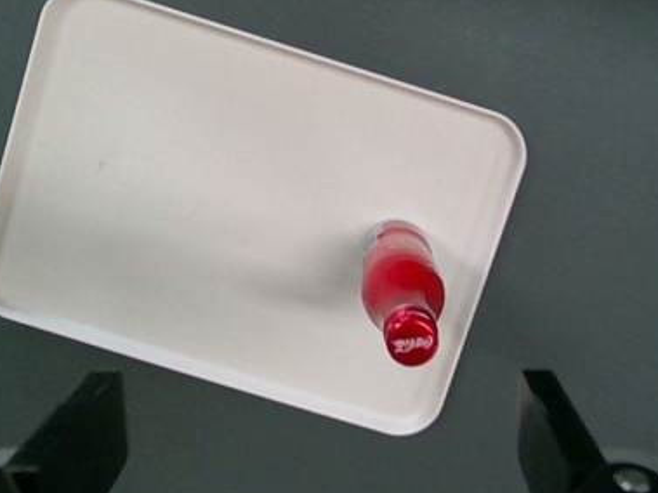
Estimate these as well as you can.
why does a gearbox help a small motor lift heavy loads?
It trades speed for torque, so the output shaft turns slower but with more turning force.
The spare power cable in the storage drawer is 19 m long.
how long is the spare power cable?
19 m
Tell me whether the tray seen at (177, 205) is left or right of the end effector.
Left, that's it.
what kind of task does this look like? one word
Manipulation
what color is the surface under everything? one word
Grey
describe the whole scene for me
A pale rectangular tray lies at an angle on a dark grey surface, with a red Coca-Cola bottle standing near its right end. The rest of the tray is empty. Two dark gripper fingers show at the bottom corners of the view.
